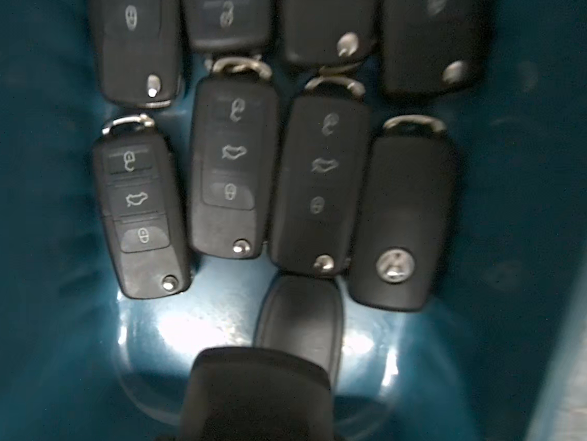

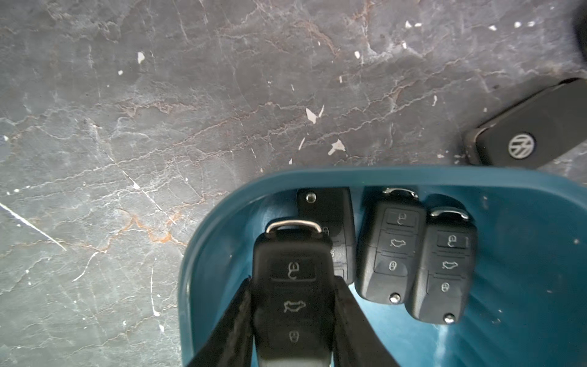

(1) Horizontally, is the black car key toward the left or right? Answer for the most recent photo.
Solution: right
